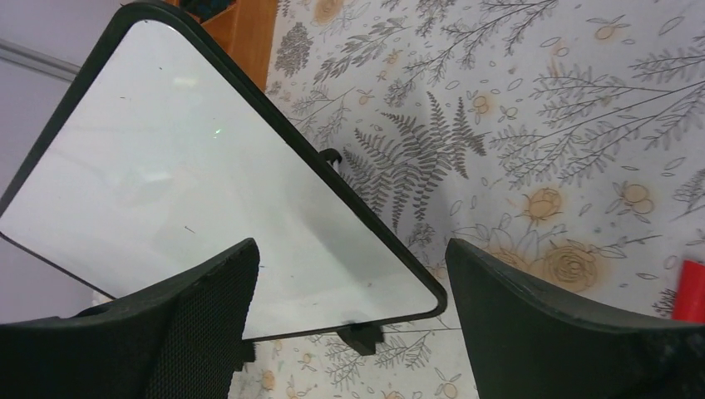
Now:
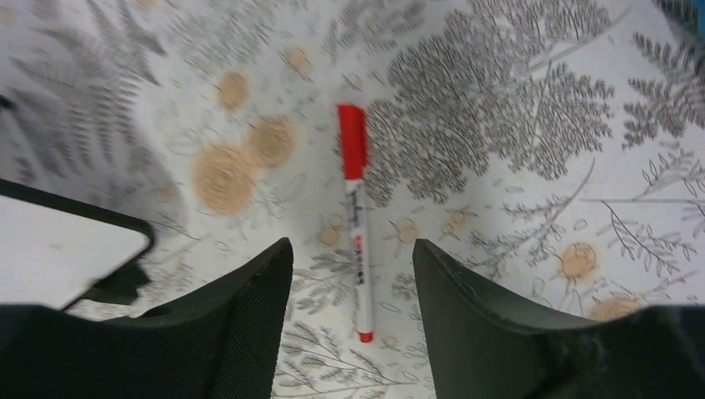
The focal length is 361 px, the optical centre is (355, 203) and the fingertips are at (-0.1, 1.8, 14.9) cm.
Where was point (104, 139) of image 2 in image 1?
[398, 208]
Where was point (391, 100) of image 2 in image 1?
out of view
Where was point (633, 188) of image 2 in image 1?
out of view
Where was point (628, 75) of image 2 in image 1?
out of view
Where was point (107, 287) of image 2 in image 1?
[356, 331]
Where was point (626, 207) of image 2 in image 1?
out of view
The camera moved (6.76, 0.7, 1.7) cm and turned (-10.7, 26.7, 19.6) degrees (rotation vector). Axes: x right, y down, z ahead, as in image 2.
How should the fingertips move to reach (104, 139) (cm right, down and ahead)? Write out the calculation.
Match in image 1: (398, 208)
Lens distortion: small
Corrected for the turn = (398, 208) rotated by (10.7, -26.7, -19.6) degrees = (213, 153)
Shift in x = 213 - 104 = 109 px
Pixels from centre = 213 - 355 = -142 px
Depth = (focal length * move right - pixels from centre * move ahead) / shift = (361 * 6.76 - (-142) * 1.7) / 109 = (2440.36 - (-241.4)) / 109 = 2681.76 / 109 = 24.6 cm
Right of the camera ≈ -17.4 cm
Down from the camera ≈ -4.5 cm
From the fingertips = (right, down, depth) - fingertips = (-17.4, -4.5, 24.6) - (-0.1, 1.8, 14.9) = (-17.3, -6.3, 9.7) cm
Is that point where the fingertips would close? no
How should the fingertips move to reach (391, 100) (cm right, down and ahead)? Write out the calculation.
Match in image 1: out of view, so can't triangulate
Estimated depth ≈ 19.9 cm
Right of the camera = (x - centre x) * depth / focal length = (391 - 355) * 19.9 / 361 = 2.0 cm
Down from the camera = (y - centre y) * depth / focal length = (100 - 203) * 19.9 / 361 = -5.7 cm
From the fingertips = (right, down, depth) - fingertips = (2.0, -5.7, 19.9) - (-0.1, 1.8, 14.9) = (2.1, -7.5, 5.0) cm
Is that point where the fingertips would close? no
